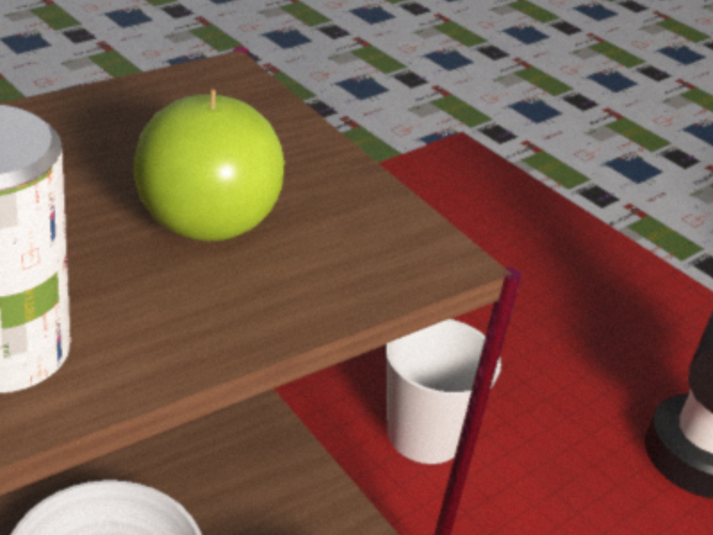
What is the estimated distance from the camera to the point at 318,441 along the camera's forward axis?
34.92 inches

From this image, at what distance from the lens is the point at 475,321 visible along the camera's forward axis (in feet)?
3.468

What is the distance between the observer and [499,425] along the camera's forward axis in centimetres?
95.3

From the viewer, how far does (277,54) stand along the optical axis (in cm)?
274.8

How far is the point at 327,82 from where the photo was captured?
2.662 meters

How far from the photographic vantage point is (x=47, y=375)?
0.515m

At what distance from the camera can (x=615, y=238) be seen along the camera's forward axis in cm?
119.7
